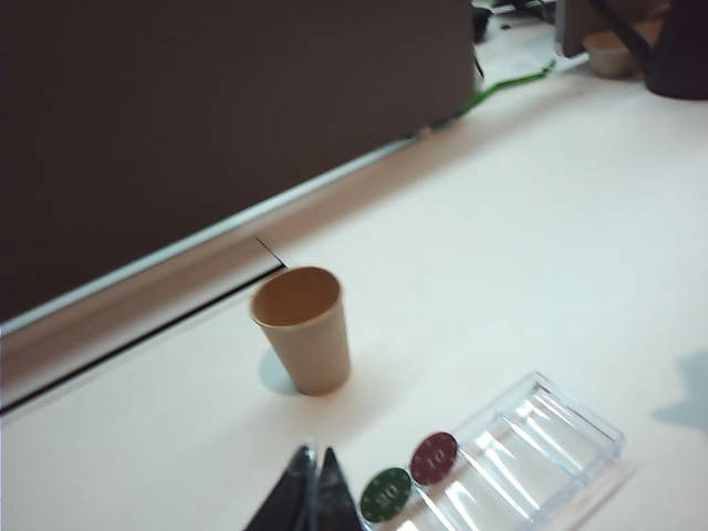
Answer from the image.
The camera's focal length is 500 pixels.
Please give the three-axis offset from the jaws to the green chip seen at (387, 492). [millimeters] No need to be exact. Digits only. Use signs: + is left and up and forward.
[-23, -201, 146]

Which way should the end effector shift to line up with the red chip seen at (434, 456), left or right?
right

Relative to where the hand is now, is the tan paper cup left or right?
left

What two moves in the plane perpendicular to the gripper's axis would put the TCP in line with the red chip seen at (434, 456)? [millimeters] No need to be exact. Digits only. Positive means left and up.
[-54, -192]

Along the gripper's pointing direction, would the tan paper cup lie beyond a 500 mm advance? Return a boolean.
false

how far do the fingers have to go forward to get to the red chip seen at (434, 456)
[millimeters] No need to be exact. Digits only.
166

